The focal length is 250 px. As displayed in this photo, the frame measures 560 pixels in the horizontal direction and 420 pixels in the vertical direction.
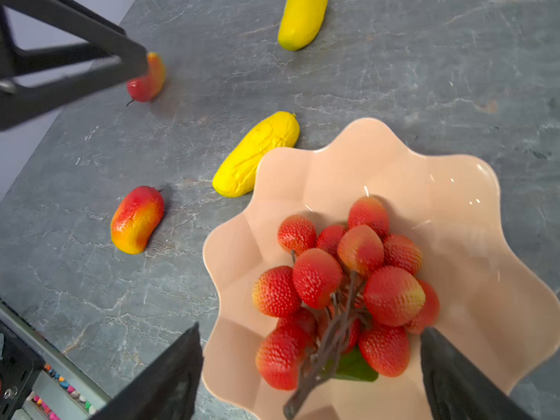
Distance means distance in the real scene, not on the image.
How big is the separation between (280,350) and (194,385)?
9.4 centimetres

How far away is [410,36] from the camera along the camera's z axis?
30.4cm

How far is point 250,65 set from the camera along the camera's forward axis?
41.0cm

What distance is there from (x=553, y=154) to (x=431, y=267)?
15.2cm

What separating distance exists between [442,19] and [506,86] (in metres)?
0.125

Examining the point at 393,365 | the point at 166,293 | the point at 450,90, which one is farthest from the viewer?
the point at 166,293

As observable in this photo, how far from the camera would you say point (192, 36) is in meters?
0.507

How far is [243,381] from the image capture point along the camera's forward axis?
0.209m

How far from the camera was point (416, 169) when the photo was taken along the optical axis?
206 mm

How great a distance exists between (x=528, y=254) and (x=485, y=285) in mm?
66

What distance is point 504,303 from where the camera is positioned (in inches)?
6.04

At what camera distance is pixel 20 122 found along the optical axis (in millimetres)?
142

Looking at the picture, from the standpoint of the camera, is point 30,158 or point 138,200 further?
point 30,158

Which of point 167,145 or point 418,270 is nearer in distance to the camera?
point 418,270

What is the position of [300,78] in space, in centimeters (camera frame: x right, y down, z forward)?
(3.2, -17.8, 35.7)

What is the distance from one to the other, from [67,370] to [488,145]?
545 mm

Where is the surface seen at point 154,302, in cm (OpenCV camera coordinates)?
(-14.9, 10.5, 33.5)

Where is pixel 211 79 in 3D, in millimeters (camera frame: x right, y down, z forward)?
(-112, -208, 438)

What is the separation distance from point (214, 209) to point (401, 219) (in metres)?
0.229

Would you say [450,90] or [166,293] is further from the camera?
[166,293]

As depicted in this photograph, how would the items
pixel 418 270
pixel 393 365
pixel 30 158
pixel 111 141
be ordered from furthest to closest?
1. pixel 30 158
2. pixel 111 141
3. pixel 418 270
4. pixel 393 365

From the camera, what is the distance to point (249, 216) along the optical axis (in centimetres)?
25.7

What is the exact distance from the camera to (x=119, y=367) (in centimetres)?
32.6
